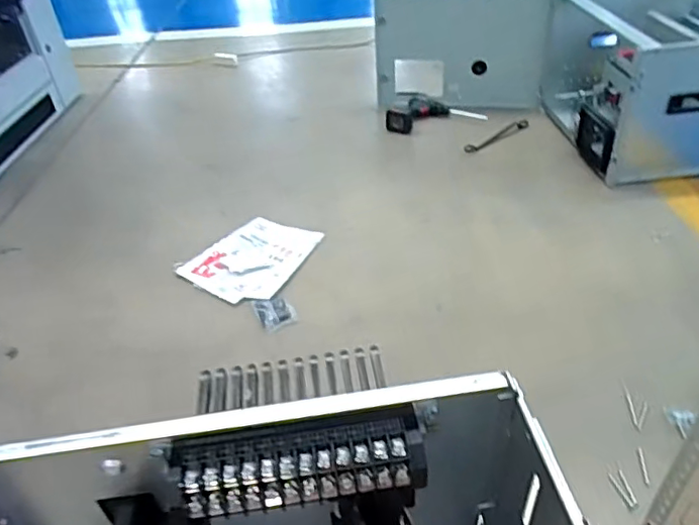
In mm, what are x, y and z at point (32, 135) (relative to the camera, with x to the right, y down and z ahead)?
(-1113, -446, 1993)

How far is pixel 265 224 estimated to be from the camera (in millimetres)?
1488

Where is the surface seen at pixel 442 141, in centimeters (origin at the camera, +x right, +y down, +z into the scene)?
(29.8, -38.5, 180.7)

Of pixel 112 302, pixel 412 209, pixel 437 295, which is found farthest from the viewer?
pixel 412 209

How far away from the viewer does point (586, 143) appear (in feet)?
5.328

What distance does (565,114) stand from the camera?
1.809 m

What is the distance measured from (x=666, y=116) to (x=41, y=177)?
6.280 ft

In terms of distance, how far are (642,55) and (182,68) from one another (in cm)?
184.1

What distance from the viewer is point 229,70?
7.997 ft

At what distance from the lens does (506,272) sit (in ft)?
4.033

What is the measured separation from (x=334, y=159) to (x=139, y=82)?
1114 mm

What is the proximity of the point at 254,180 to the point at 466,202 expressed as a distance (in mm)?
629

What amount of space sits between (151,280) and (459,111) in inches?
45.82

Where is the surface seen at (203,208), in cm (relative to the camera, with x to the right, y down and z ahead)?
(-40.7, -15.1, 157.9)

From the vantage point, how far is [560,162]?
1.664 metres

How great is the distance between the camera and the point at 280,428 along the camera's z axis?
0.829ft

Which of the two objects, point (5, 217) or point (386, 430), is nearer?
point (386, 430)

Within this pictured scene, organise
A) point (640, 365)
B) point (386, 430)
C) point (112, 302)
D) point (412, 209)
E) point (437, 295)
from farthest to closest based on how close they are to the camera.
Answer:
1. point (412, 209)
2. point (112, 302)
3. point (437, 295)
4. point (640, 365)
5. point (386, 430)

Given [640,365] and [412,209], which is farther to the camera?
[412,209]

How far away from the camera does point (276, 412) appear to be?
0.255 meters

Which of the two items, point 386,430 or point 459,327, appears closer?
point 386,430

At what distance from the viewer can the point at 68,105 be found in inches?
85.99

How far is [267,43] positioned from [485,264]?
1.828 metres
